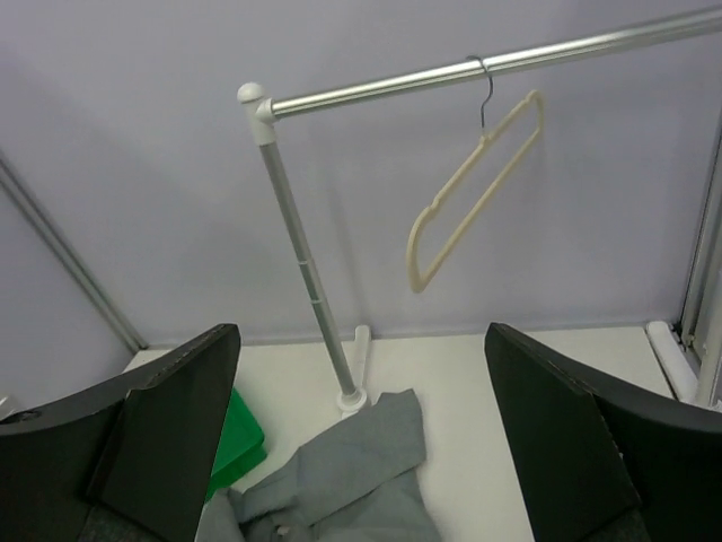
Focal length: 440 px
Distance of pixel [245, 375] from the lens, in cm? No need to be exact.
92cm

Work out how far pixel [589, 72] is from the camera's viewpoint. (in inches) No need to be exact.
22in

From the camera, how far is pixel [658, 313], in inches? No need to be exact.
31in

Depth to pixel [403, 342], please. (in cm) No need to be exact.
89cm

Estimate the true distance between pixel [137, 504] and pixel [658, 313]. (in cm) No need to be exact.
89cm

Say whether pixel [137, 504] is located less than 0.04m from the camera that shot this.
no

